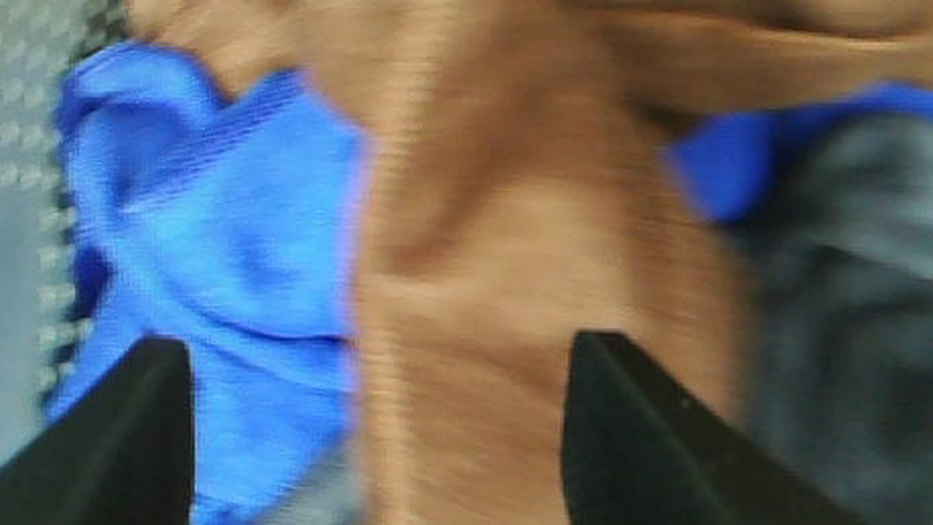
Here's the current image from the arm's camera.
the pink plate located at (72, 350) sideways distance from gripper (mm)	can't see any pink plate
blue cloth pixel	(205, 232)
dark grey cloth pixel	(905, 349)
